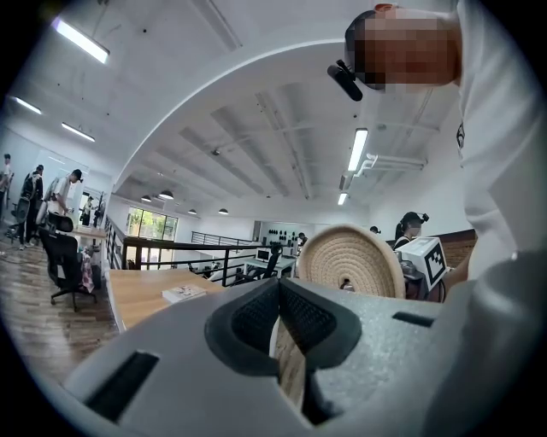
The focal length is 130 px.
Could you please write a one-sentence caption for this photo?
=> A fisheye view from a gripper shows a person in a white top leaning in close, with other people and desks in a bright room behind.
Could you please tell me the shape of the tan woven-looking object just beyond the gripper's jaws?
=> It looks round, like a disc.
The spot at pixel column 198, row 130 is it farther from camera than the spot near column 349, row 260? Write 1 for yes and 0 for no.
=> 1
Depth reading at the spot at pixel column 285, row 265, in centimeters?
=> ~238 cm
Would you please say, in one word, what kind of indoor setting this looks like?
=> Office
